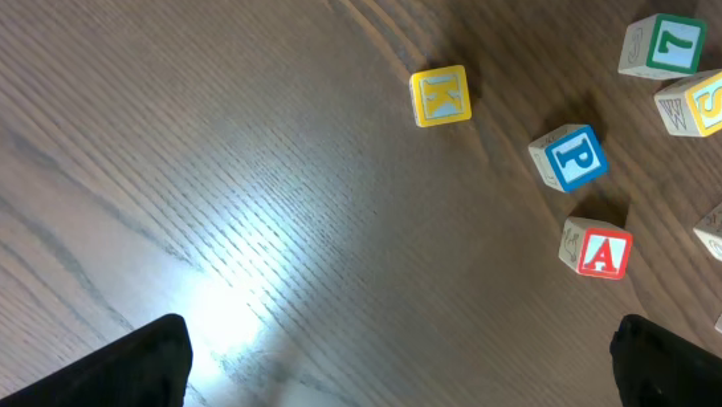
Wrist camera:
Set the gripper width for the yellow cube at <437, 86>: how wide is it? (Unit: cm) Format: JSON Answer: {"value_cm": 3.1}
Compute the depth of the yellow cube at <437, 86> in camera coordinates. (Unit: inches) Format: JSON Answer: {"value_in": 9.4}
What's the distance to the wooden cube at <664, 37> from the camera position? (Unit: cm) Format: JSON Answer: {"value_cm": 23.7}
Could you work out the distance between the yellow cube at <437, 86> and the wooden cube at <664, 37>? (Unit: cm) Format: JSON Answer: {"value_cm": 12.9}
